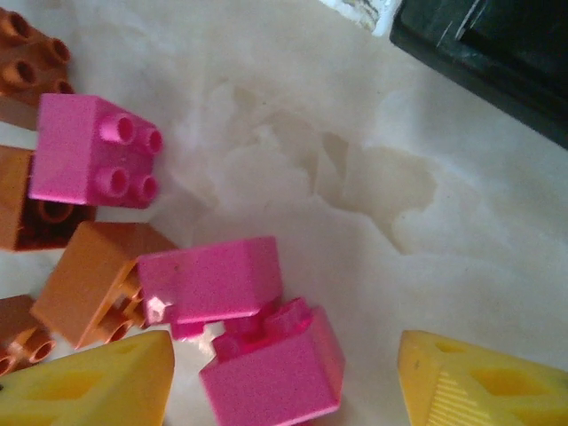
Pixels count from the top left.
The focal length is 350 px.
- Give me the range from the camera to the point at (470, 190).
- Relative to the camera, the point at (470, 190) sits at a depth of 10.6 cm.
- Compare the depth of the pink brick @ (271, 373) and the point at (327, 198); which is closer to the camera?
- Of the pink brick @ (271, 373) and the point at (327, 198), the lower depth value goes to the pink brick @ (271, 373).
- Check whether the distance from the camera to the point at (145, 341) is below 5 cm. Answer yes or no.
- no
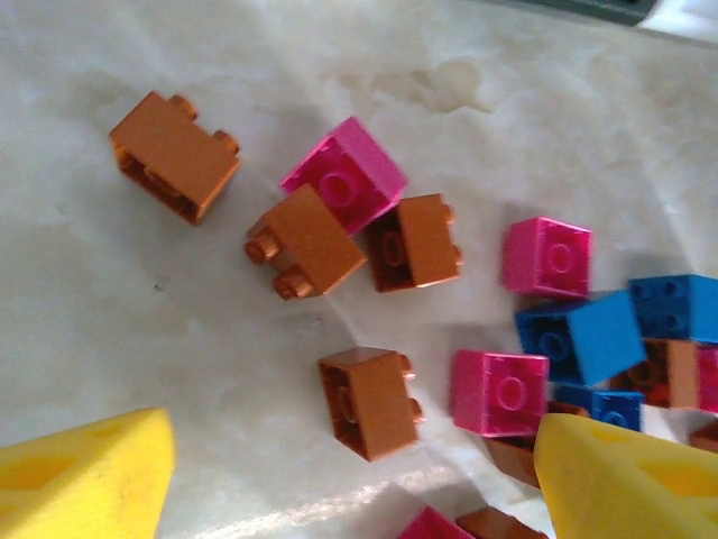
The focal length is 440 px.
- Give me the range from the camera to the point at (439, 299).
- Relative to the camera, the point at (439, 299) sits at a depth of 19.2 cm.
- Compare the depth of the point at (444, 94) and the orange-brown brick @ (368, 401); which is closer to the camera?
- Of the point at (444, 94) and the orange-brown brick @ (368, 401), the lower depth value goes to the orange-brown brick @ (368, 401).
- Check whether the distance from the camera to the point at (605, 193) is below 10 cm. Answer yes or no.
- no
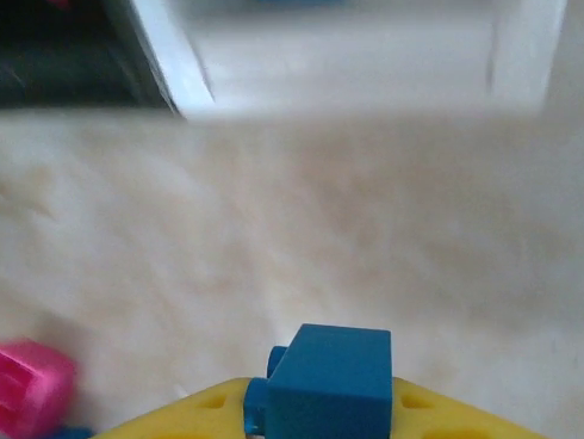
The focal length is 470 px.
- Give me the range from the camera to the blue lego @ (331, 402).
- Relative to the camera, the blue lego @ (331, 402) sits at a depth of 6.9 cm.
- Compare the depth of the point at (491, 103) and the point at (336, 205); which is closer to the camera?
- Of the point at (491, 103) and the point at (336, 205), the lower depth value goes to the point at (491, 103).
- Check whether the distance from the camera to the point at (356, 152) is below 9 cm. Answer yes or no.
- no
